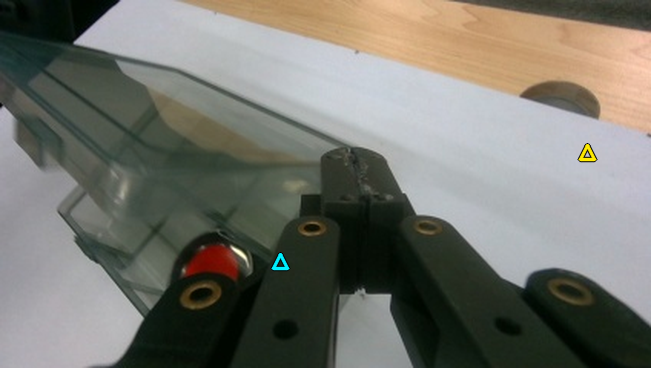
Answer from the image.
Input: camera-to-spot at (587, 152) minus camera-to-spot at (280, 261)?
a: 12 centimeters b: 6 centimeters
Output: a: 12 centimeters
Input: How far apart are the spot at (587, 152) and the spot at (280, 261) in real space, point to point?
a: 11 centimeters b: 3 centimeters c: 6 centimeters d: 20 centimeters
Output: d: 20 centimeters
